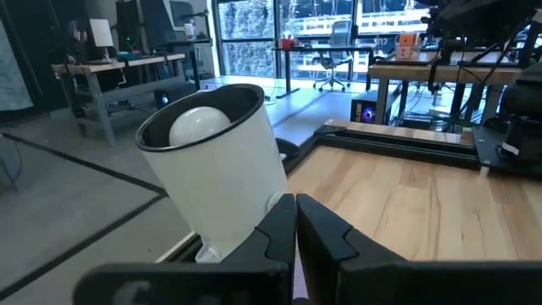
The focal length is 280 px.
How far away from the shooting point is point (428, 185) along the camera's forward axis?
452mm

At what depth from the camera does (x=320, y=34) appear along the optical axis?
453.4cm

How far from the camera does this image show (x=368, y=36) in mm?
4194

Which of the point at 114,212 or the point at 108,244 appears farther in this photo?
the point at 114,212

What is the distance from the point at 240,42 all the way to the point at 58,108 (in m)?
3.189

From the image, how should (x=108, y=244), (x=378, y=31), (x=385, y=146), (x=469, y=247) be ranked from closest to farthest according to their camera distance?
(x=469, y=247) < (x=385, y=146) < (x=108, y=244) < (x=378, y=31)

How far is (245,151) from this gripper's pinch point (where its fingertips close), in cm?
9.3

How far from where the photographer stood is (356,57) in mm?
4469

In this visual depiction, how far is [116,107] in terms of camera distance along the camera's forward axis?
3.492 meters

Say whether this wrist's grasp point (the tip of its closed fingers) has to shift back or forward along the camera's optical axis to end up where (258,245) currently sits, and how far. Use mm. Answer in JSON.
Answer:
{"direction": "back", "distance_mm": 44}

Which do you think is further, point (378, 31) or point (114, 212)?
point (378, 31)

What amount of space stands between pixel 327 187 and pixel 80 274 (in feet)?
4.945

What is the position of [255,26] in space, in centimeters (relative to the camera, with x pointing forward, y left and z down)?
(502.1, 32.1, -235.8)

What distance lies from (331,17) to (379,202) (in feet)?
15.157

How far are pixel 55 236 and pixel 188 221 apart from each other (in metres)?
1.943

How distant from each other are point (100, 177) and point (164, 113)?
2.513 m

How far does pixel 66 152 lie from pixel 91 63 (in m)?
0.978

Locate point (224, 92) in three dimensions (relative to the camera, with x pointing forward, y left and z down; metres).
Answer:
(0.256, 0.045, -0.058)

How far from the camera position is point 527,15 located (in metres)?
0.249

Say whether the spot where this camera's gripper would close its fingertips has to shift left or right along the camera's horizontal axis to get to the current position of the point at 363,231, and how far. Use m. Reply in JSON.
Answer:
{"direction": "right", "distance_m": 0.109}

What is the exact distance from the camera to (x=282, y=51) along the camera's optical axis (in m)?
4.734

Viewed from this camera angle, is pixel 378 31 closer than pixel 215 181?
No

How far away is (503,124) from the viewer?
22.30 inches

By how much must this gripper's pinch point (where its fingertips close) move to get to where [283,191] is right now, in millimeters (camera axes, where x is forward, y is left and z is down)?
(133, 1, 12)

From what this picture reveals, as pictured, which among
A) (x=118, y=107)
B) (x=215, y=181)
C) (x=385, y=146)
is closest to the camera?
(x=215, y=181)

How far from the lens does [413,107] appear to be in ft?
9.340

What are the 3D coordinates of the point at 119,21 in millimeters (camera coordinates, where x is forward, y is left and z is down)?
(3393, 1910, -1667)
